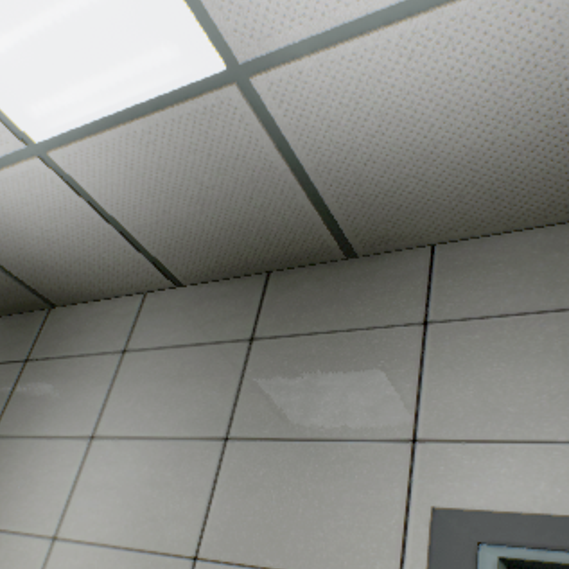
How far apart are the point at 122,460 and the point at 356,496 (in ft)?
3.89

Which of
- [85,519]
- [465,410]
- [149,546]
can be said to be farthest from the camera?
[85,519]

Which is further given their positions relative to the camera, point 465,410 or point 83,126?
point 83,126

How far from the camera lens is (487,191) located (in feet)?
7.01

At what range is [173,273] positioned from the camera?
3.00 m

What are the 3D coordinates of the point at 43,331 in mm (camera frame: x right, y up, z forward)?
(-1479, -304, 3533)

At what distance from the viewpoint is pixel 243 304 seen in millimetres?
2807

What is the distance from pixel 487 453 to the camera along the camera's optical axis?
71.7 inches

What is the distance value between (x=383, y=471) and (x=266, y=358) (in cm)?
79

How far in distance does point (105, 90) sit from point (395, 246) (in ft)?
4.19

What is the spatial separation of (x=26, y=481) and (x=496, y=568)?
2.28 m

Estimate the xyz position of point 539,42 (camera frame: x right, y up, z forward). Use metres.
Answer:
(0.70, 0.66, 1.67)

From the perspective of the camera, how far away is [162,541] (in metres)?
2.22

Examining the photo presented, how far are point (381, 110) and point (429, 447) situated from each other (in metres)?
1.14

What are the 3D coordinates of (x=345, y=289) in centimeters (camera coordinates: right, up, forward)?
(27, -4, 254)

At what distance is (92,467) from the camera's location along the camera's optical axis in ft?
8.68

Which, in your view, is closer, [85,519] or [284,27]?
[284,27]

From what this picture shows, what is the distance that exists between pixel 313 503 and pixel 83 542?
1113 mm

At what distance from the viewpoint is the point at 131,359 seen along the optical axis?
2.97 metres

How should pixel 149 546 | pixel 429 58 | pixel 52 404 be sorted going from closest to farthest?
pixel 429 58
pixel 149 546
pixel 52 404

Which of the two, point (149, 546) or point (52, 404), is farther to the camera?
point (52, 404)

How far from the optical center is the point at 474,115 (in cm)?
190

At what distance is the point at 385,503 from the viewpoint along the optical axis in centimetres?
188
